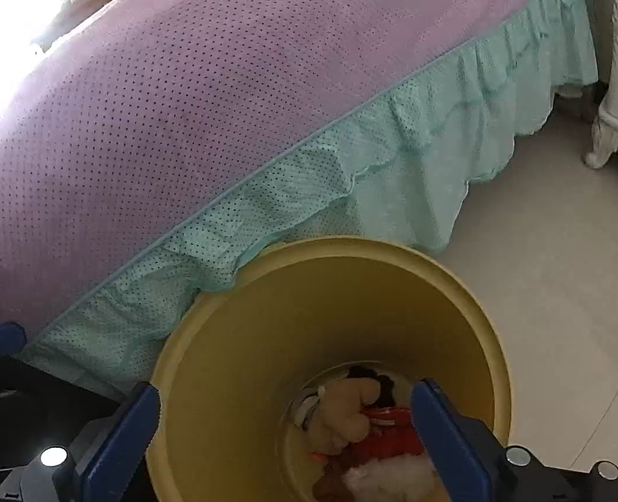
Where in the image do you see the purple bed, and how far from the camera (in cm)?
[197, 70], 19.3 cm

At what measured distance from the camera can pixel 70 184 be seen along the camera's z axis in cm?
17.8

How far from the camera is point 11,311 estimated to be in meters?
0.18

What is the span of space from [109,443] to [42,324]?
0.686ft

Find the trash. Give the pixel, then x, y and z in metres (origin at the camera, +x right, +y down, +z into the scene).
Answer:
[366,449], at (0.075, 0.242, 0.390)

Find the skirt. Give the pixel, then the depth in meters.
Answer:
(401, 187), 0.374 meters

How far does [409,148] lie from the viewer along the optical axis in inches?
13.42

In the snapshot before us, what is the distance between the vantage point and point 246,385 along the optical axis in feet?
1.26

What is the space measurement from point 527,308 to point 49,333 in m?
0.61

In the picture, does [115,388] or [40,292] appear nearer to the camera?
[40,292]

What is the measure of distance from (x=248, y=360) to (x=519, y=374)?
377 millimetres

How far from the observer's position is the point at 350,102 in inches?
10.91

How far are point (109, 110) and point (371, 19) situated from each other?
20.4 cm

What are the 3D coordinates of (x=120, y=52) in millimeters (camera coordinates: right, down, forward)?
(-107, -121, 168)

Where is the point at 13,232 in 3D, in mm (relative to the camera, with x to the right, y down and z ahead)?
(-178, -17, 164)

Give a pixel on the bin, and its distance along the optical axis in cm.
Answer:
(225, 351), 34.5 cm

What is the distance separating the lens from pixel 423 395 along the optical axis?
105mm

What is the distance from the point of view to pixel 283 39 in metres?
0.21

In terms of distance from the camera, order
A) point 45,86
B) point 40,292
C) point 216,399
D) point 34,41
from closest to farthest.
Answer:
point 45,86 → point 40,292 → point 216,399 → point 34,41

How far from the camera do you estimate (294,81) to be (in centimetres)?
23.7

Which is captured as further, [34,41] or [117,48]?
[34,41]
